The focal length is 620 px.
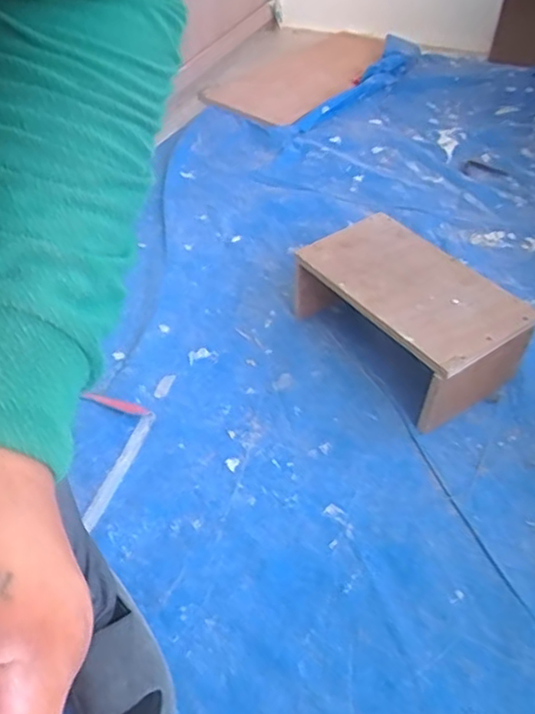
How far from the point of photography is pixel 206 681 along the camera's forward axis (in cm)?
81.1

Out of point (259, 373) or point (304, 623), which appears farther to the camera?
point (259, 373)

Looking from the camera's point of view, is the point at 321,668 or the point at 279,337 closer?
the point at 321,668

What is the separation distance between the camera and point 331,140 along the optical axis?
72.04 inches

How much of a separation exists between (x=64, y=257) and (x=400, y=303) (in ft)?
2.875

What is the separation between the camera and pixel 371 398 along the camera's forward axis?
3.736 ft

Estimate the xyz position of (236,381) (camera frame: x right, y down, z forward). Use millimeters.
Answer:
(-59, 46, 1179)

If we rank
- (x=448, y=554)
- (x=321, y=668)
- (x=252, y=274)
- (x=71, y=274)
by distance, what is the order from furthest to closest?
1. (x=252, y=274)
2. (x=448, y=554)
3. (x=321, y=668)
4. (x=71, y=274)

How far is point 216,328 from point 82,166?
1036mm

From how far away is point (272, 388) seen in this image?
1.160 meters

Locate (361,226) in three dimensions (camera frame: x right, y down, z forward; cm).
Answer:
(19.0, -26.4, 126.4)

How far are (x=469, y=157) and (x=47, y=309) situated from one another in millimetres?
1768

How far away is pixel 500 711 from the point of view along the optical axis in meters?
0.784

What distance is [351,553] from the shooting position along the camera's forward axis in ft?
3.043

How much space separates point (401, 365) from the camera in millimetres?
1157

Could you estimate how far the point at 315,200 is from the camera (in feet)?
5.332

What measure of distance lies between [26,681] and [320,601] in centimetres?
75.9

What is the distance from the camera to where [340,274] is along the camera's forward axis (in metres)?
1.119

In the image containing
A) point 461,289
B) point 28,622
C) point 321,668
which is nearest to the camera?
point 28,622

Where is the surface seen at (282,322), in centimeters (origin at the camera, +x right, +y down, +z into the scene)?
(3.0, -7.3, 128.8)

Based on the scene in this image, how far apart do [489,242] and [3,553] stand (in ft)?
4.721

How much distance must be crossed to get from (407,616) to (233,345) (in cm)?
60.4

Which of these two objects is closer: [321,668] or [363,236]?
[321,668]
